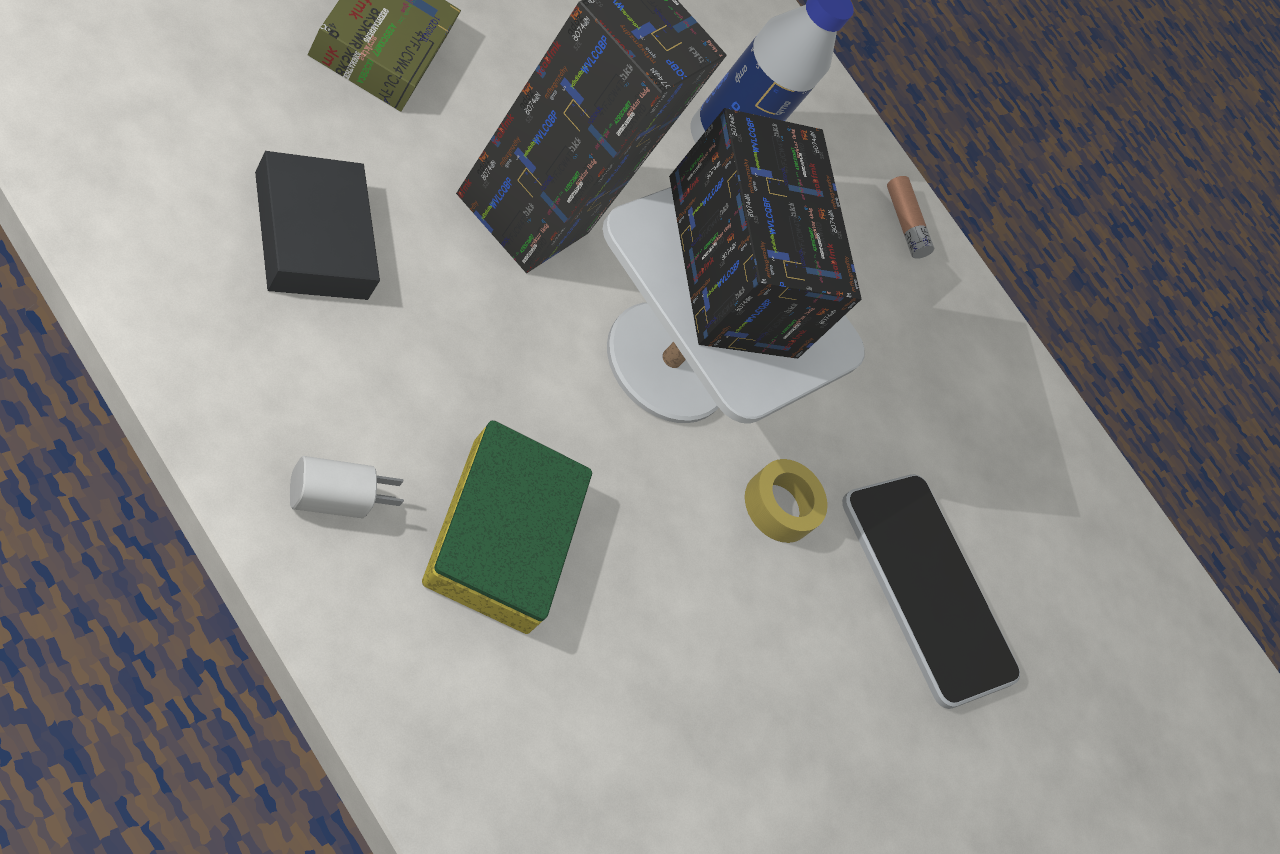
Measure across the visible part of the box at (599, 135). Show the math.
Physical size ≈ 9.0 cm
Edges: (529, 80), (639, 166)
Apparent size = √((639 − 529)² + (166 − 80)²) = 140 px
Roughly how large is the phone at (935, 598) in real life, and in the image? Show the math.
Physical size ≈ 15.9 cm
Edges: (880, 482), (983, 696)
Apparent size = √((983 − 880)² + (696 − 482)²) = 237 px
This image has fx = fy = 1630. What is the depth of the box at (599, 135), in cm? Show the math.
Distance from the camera = focal length × physical size ÷ apparent size = 1630 × 9.0 ÷ 140 = 104.8 cm
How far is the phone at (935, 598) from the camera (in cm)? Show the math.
Distance from the camera = focal length × physical size ÷ apparent size = 1630 × 15.9 ÷ 237 = 109.4 cm
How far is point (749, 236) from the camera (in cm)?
93.4
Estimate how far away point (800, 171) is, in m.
0.979
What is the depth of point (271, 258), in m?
0.967
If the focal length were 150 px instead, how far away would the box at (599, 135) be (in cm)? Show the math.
Distance from the camera = focal length × physical size ÷ apparent size = 150 × 9.0 ÷ 140 = 9.6 cm
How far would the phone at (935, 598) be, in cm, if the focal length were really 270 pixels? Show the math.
Distance from the camera = focal length × physical size ÷ apparent size = 270 × 15.9 ÷ 237 = 18.1 cm
